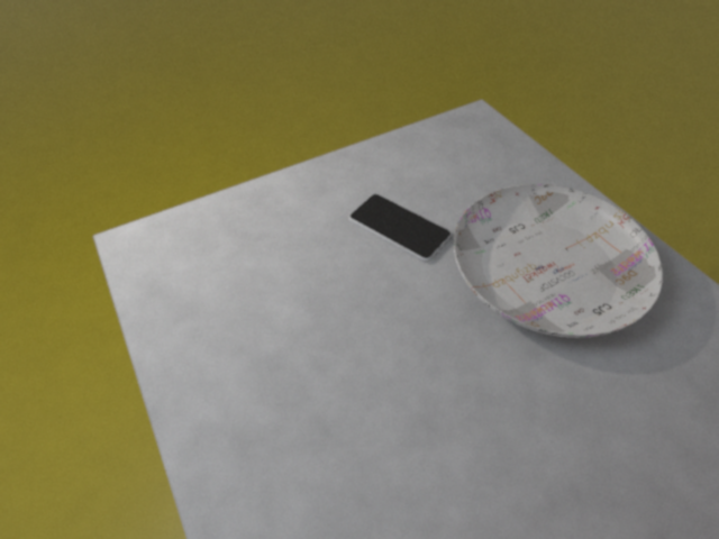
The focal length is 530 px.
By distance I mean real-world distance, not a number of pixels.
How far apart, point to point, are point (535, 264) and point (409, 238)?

about 7.3 in

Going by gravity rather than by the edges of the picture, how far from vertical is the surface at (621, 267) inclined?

about 67°

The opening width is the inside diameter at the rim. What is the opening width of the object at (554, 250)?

about 10.9 in

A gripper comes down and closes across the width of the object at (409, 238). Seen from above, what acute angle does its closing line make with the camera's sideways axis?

about 51°

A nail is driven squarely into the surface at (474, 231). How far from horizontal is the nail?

about 61°

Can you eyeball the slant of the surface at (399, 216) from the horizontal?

about 0°

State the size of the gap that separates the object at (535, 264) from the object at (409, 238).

about 0.9 in

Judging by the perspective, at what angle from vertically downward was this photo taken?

about 40°

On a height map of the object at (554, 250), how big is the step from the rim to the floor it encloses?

about 1.4 in

